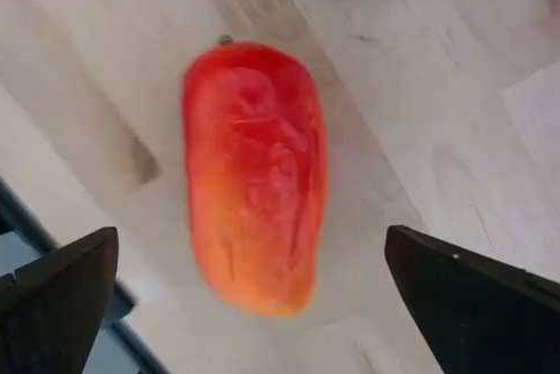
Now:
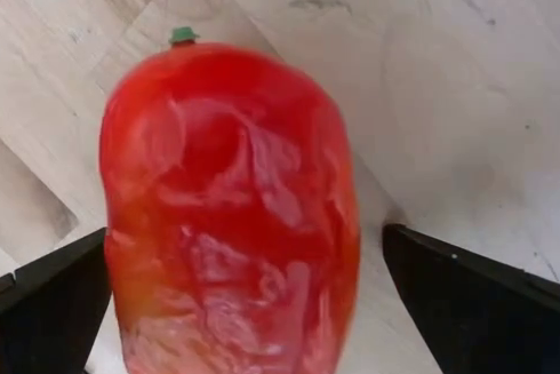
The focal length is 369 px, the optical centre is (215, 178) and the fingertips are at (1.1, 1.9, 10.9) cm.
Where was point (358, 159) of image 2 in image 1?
[372, 135]
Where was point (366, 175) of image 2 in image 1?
[376, 146]
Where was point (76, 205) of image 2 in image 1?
[163, 159]
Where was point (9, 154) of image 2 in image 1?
[118, 118]
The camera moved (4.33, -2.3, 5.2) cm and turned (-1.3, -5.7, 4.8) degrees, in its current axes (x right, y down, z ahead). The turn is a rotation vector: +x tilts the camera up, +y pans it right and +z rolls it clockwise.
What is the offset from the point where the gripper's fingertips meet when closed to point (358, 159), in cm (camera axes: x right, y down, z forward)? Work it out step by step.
Same point in image 1: (372, 135)
Lens distortion: small
Without the rotation = (372, 135) rotated by (1.3, 5.7, -4.8) degrees = (413, 109)
Disparity in x = 413 - 358 = 55 px
Pixels from centre = 413 - 215 = 198 px
Depth = (focal length × move right - pixels from centre × move ahead) / disparity = (369 × 4.33 - 198 × 5.2) / 55 = (1597.77 - 1029.6) / 55 = 568.17 / 55 = 10.3 cm
Right of the camera = (x - centre x) × depth / focal length = (358 - 215) × 10.3 / 369 = 4.0 cm
Down from the camera = (y - centre y) × depth / focal length = (159 - 178) × 10.3 / 369 = -0.5 cm
Offset = (right, down, depth) - fingertips = (4.0, -0.5, 10.3) - (1.1, 1.9, 10.9) = (2.9, -2.4, -0.6) cm
Between the fingers? no
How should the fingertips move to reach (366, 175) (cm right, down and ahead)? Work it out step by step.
Same point in image 1: (376, 146)
Lens distortion: small
Without the rotation = (376, 146) rotated by (1.3, 5.7, -4.8) degrees = (418, 120)
Disparity in y = 120 - 175 = -55 px
Pixels from centre = 120 - 178 = -58 px
Depth = (focal length × move down - pixels from centre × move ahead) / disparity = (369 × (-2.3) - (-58) × 5.2) / (-55) = (-848.7 - (-301.6)) / (-55) = -547.1 / (-55) = 9.9 cm
Right of the camera = (x - centre x) × depth / focal length = (366 - 215) × 9.9 / 369 = 4.1 cm
Down from the camera = (y - centre y) × depth / focal length = (175 - 178) × 9.9 / 369 = -0.1 cm
Offset = (right, down, depth) - fingertips = (4.1, -0.1, 9.9) - (1.1, 1.9, 10.9) = (3.0, -2.0, -1.0) cm
Between the fingers? no
